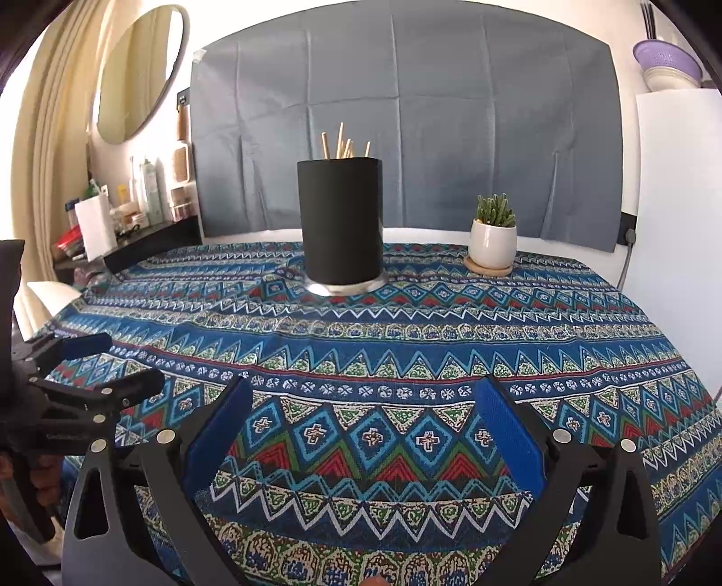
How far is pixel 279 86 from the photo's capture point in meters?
0.504

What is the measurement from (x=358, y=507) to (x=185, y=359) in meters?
0.207

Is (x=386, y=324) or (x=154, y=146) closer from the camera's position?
(x=386, y=324)

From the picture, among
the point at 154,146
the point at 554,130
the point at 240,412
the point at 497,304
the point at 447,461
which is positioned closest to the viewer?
the point at 240,412

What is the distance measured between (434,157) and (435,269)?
0.961 feet

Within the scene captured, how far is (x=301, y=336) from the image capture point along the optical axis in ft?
0.865

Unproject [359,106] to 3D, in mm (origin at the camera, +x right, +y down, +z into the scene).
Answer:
(-1, -427, 503)

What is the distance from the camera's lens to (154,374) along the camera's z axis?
0.137 m

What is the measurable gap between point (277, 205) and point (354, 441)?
2.053ft

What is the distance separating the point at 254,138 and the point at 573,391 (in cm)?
76.8

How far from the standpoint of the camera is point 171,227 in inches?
24.35

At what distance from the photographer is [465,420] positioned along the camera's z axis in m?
0.163

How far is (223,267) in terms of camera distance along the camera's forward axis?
0.456m

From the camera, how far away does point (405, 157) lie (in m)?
0.541

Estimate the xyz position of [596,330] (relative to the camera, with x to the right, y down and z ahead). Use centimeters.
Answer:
(27.9, 3.6, 23.8)

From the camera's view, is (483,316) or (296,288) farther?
(296,288)

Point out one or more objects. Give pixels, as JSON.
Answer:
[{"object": "handles", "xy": [340, 132]}]

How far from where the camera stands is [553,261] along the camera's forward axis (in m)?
0.440
